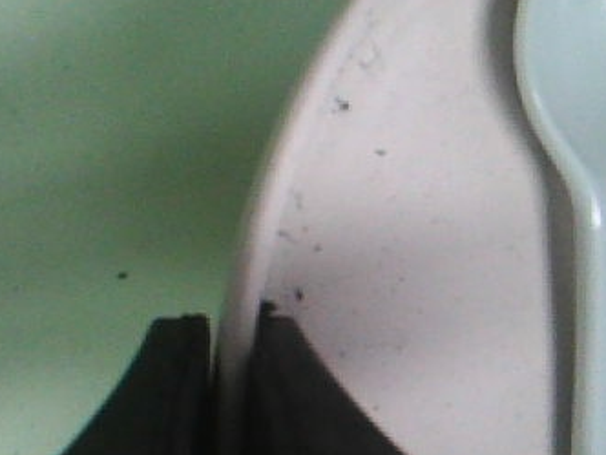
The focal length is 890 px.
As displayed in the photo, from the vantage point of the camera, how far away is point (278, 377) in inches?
4.09

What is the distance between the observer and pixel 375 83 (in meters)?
0.149

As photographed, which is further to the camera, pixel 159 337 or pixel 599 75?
pixel 599 75

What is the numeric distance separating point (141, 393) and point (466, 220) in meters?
0.085

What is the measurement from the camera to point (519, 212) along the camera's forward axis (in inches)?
6.85

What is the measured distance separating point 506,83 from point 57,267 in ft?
0.319

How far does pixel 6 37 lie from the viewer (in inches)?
7.00

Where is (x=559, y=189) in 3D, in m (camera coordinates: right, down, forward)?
(0.050, -0.008, 0.180)

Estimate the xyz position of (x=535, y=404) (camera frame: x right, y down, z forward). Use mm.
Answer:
(45, 34, 181)

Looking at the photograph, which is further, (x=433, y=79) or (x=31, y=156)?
(x=31, y=156)

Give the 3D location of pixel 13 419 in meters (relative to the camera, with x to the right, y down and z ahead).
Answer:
(-0.059, 0.039, 0.181)

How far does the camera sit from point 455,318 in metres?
0.167

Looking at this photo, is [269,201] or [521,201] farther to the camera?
[521,201]

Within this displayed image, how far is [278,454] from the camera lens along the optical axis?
89mm

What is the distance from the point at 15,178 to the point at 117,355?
0.045 metres

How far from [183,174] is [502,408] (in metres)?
0.083

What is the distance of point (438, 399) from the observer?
167mm

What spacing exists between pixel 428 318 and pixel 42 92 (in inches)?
3.56

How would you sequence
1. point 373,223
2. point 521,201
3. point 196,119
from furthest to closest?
point 196,119, point 521,201, point 373,223

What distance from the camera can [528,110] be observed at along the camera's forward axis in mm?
170

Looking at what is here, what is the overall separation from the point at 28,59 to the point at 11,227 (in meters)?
0.035

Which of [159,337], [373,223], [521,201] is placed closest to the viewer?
[159,337]

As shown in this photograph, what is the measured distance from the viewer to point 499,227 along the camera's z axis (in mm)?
171
